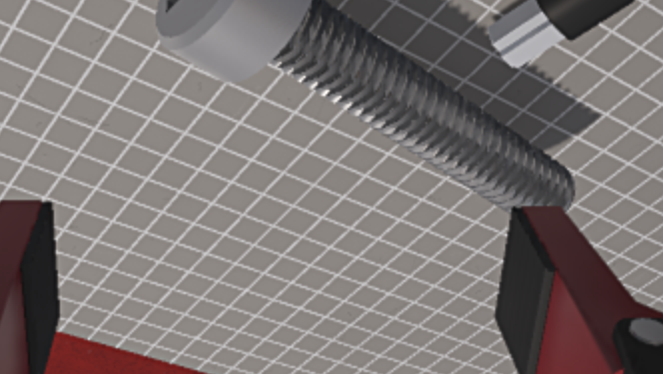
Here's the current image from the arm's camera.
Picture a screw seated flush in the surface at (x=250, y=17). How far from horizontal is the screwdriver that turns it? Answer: 69 degrees
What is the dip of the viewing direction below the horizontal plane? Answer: 41 degrees
